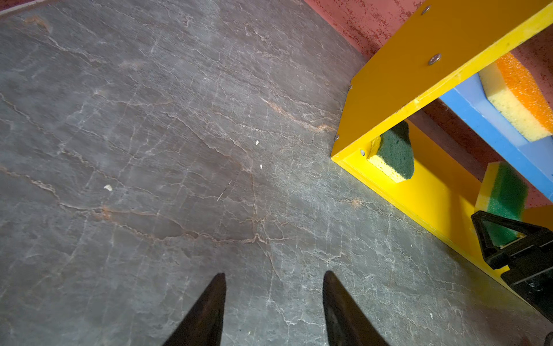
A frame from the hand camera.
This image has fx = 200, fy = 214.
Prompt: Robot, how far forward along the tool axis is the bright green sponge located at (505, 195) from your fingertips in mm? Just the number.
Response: 185

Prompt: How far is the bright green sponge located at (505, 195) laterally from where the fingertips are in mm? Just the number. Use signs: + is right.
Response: 357

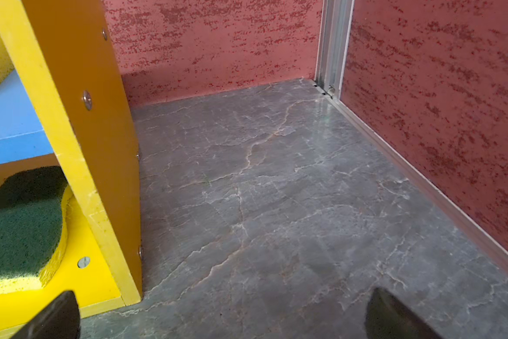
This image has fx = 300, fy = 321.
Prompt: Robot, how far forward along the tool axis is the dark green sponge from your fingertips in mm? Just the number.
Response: 117

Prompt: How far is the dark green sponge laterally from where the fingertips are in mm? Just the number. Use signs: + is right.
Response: -159

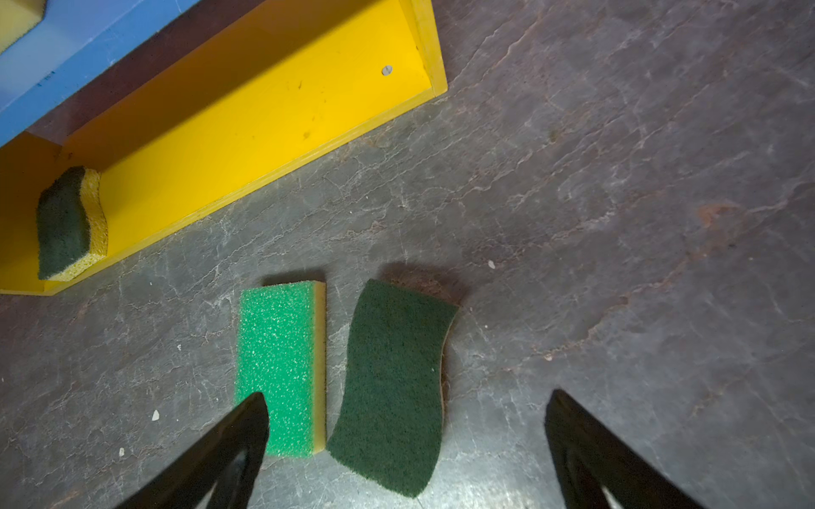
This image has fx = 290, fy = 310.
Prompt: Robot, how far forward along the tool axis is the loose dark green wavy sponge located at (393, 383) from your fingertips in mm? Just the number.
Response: 64

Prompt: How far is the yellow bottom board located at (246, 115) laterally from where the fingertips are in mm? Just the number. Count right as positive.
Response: -153

